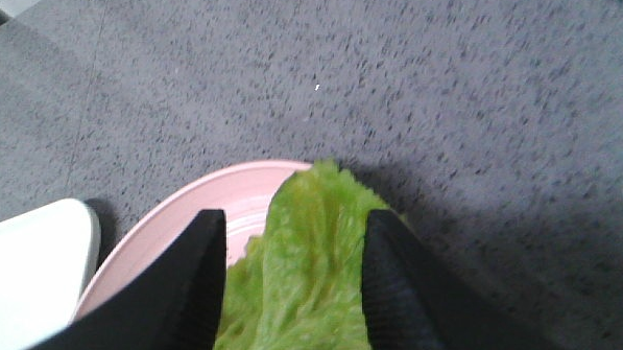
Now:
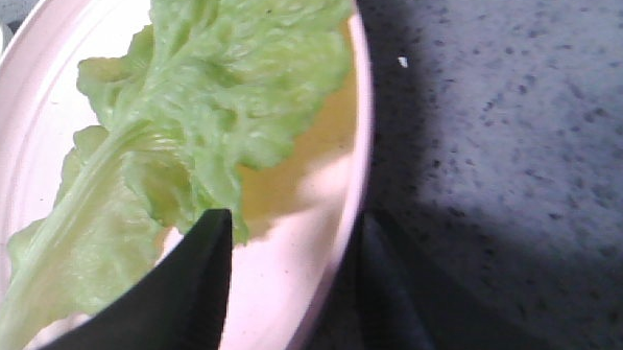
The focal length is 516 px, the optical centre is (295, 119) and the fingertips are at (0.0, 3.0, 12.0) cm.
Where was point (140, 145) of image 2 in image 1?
out of view
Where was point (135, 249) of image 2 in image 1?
out of view
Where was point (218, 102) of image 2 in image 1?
out of view
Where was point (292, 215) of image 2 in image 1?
out of view
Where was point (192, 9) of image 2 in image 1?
[303, 289]
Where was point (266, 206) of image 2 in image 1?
out of view
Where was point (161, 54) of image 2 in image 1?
[270, 325]
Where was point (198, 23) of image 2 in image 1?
[306, 302]
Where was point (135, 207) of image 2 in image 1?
out of view
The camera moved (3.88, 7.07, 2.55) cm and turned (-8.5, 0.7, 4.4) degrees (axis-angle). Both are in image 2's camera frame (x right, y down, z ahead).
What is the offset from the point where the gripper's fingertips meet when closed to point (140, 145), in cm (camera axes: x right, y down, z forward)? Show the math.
Match in image 1: out of view, so can't triangulate
Estimated depth ≈ 17.2 cm
Right of the camera = (x - centre x) * depth / focal length = (140 - 295) * 17.2 / 516 = -5.2 cm
Down from the camera = (y - centre y) * depth / focal length = (145 - 119) * 17.2 / 516 = 0.9 cm
From the fingertips = (right, down, depth) - fingertips = (-5.2, 0.9, 17.2) - (0.0, 3.0, 12.0) = (-5.2, -2.1, 5.2) cm
Between the fingers? no
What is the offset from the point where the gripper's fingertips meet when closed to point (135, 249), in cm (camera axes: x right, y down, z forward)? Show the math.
Match in image 1: out of view, so can't triangulate
Estimated depth ≈ 17.2 cm
Right of the camera = (x - centre x) * depth / focal length = (135 - 295) * 17.2 / 516 = -5.3 cm
Down from the camera = (y - centre y) * depth / focal length = (249 - 119) * 17.2 / 516 = 4.3 cm
From the fingertips = (right, down, depth) - fingertips = (-5.3, 4.3, 17.2) - (0.0, 3.0, 12.0) = (-5.3, 1.3, 5.2) cm
Between the fingers? no
